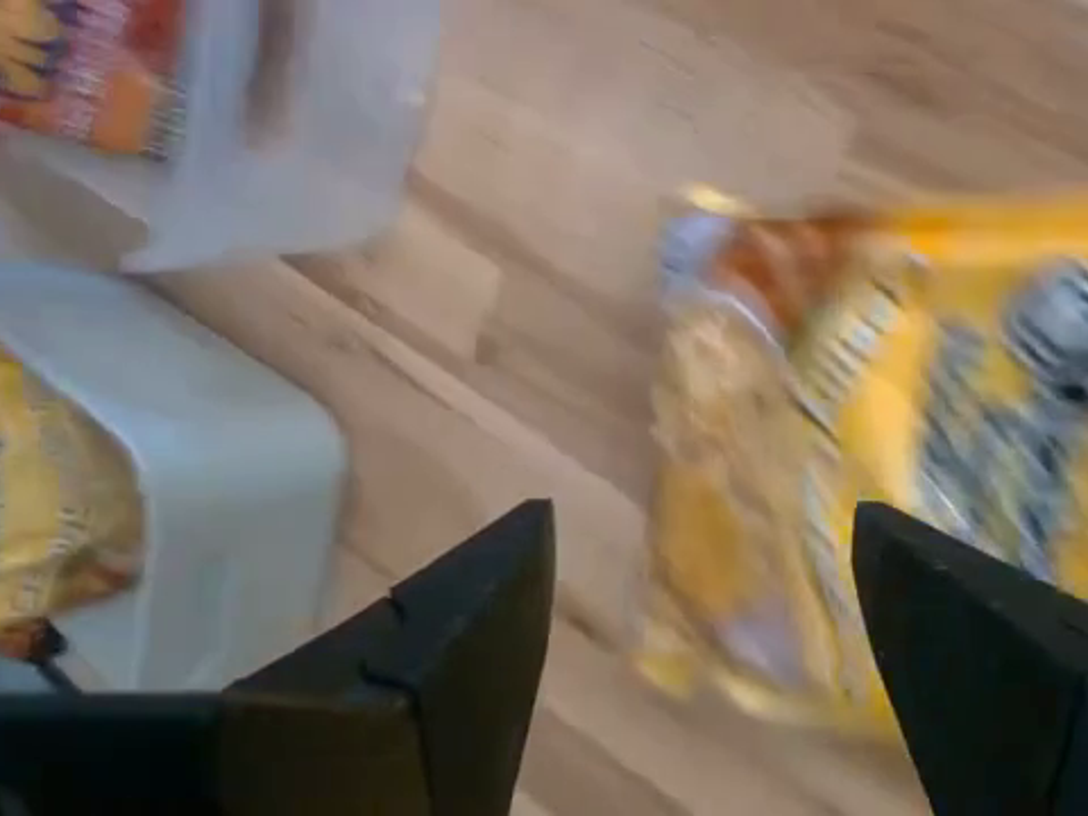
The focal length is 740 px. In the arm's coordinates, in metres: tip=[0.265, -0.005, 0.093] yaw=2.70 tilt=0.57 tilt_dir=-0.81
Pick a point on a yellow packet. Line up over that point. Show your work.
Yellow packet: at (916, 443)
Where the gripper would land: (825, 453)
Error right in the image ≈ 0.018 m
Error up in the image ≈ 0.003 m
Image right, in the arm's axes = (cos(yaw), sin(yaw)) = (cos(2.70), sin(2.70)) = (-0.904, 0.427)
Image up, in the arm's axes = (-sin(yaw), cos(yaw)) = (-0.427, -0.904)
Move = error right × image right + error up × image up = 0.018 × (-0.904, 0.427) + 0.003 × (-0.427, -0.904) = (-0.018, 0.005) m
Target = tip + move = (0.265, -0.005) + (-0.018, 0.005) = (0.247, 0.000) m
Length of the move = √((-0.018)² + 0.005²) = 0.019 m
Lined up already (within 0.02 m)? 0.019 < 0.02, so yes
